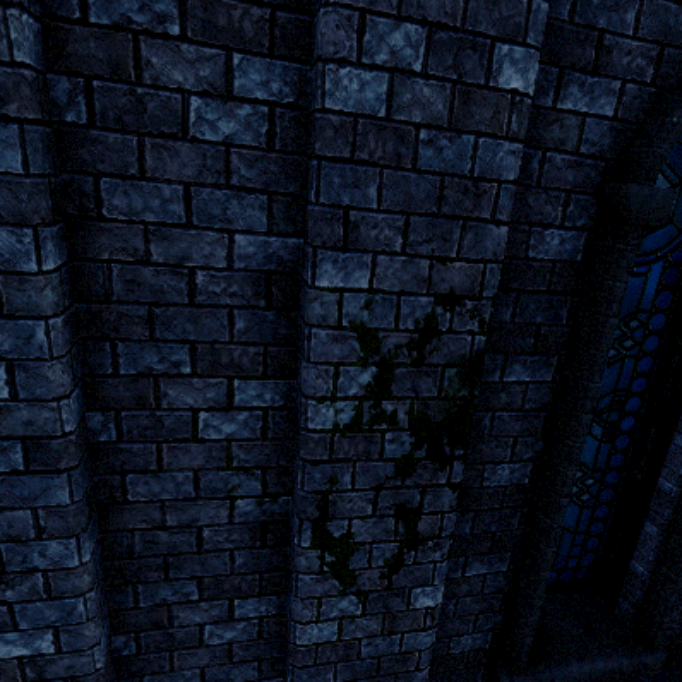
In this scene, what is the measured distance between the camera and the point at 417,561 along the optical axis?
325 centimetres

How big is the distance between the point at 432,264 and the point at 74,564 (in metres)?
2.38

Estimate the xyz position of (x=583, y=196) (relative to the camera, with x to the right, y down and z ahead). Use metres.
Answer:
(1.38, -0.80, 3.12)

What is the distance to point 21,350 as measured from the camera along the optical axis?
2.51m

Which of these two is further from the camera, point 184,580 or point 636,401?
point 636,401

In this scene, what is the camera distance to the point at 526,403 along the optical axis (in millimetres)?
3424

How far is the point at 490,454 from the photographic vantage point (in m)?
3.48

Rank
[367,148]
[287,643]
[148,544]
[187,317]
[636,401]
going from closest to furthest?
1. [367,148]
2. [187,317]
3. [148,544]
4. [287,643]
5. [636,401]

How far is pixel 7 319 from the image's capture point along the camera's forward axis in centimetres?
247

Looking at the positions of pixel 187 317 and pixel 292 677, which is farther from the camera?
pixel 292 677

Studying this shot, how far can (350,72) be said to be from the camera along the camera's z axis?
247cm

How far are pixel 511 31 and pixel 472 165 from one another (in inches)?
21.7

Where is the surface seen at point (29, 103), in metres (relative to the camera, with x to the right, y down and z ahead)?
(-1.15, -0.86, 2.33)

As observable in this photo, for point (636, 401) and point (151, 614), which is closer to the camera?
point (151, 614)

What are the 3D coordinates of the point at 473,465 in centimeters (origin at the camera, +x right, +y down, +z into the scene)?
(88, 83, 347)

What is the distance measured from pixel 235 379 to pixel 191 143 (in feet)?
3.75

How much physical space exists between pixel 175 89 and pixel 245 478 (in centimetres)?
197

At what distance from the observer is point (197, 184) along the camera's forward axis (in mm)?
2747

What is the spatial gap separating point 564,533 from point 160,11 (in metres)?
4.40

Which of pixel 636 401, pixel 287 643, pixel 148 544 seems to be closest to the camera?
pixel 148 544

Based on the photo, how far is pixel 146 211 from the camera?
2738 millimetres

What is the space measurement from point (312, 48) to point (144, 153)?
88 cm

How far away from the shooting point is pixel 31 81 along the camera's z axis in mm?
2335
